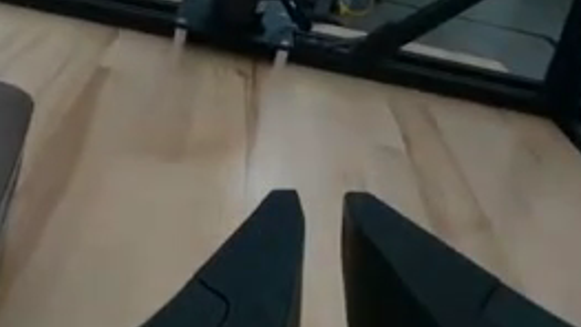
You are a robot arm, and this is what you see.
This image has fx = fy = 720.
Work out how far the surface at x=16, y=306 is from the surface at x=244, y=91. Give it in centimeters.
My estimate is 34.8 cm.
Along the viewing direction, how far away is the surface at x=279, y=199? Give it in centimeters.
It's 10.3 cm away.
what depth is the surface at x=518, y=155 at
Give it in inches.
Close to 26.6 in.
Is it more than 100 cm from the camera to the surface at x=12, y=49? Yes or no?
No
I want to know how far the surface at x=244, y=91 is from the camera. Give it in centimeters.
Estimated at 65.5 cm.
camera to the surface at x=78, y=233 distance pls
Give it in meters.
I'd say 0.410 m.
